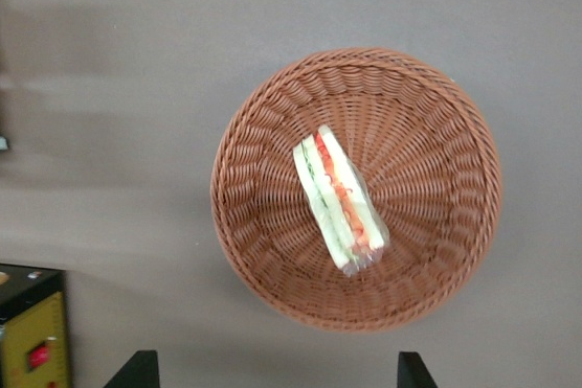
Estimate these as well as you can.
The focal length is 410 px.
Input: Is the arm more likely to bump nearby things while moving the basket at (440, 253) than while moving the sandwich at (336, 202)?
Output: yes
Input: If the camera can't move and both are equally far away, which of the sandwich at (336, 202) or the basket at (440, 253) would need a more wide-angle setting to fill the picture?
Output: the basket
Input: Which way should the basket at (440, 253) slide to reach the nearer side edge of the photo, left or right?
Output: right
